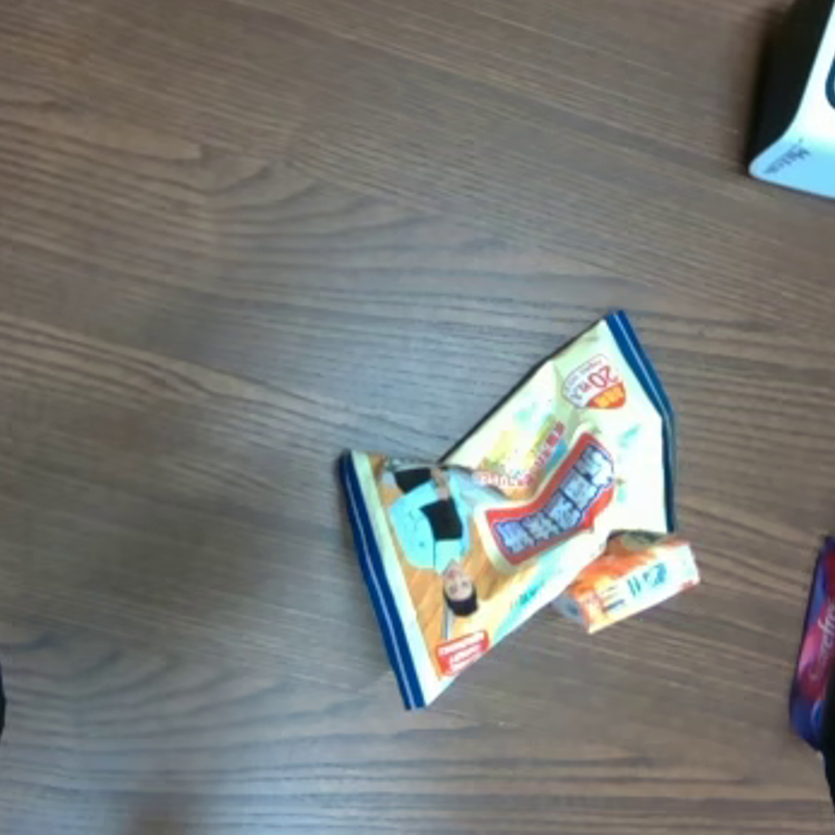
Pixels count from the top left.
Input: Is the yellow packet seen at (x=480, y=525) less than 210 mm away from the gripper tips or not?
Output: No.
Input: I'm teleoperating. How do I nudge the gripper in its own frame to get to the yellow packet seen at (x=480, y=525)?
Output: Right: 42 mm; down: 171 mm; forward: 277 mm.
